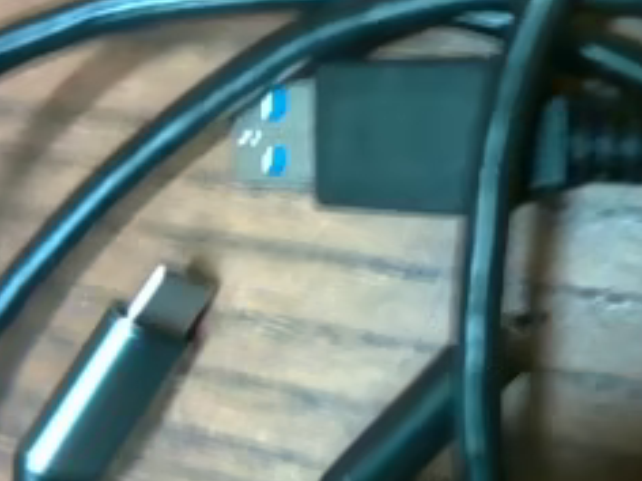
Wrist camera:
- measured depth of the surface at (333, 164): 100mm
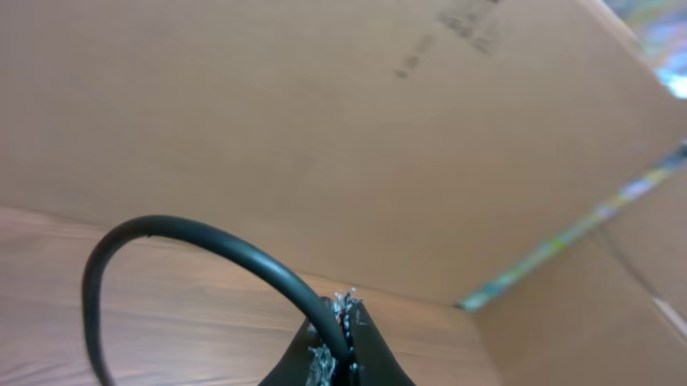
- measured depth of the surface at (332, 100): 578mm
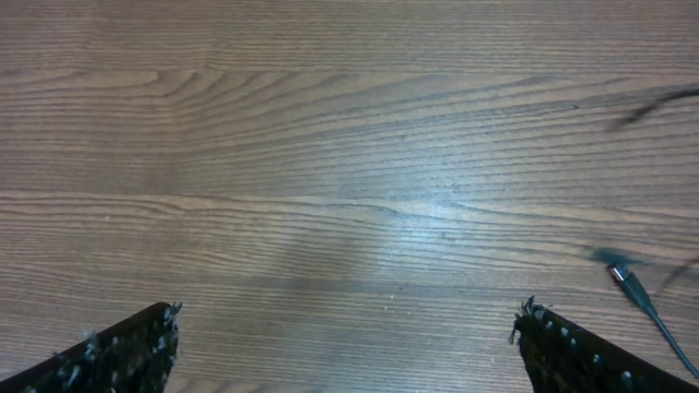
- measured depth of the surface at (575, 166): 313mm
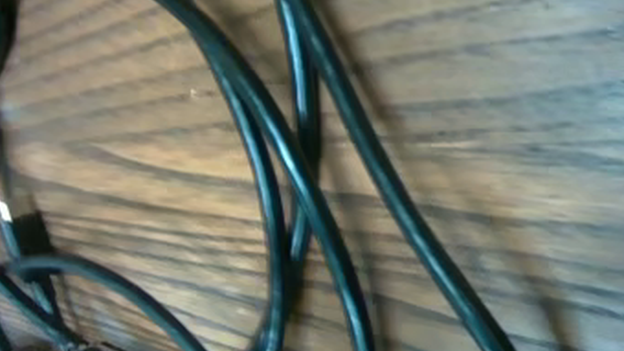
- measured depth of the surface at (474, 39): 102mm
